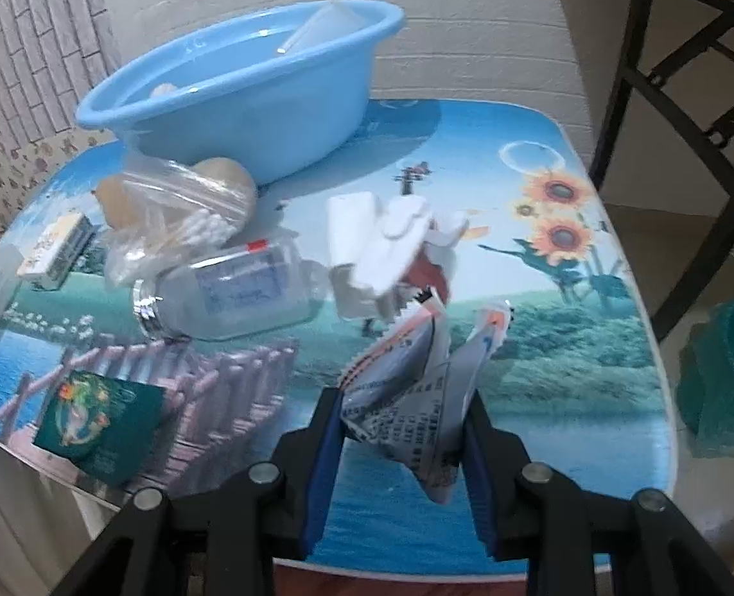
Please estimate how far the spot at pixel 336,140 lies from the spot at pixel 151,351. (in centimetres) I'd say 17.7 cm.
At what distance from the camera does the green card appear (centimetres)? Depth: 14.7 cm.
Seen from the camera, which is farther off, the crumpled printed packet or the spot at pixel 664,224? That would be the spot at pixel 664,224.
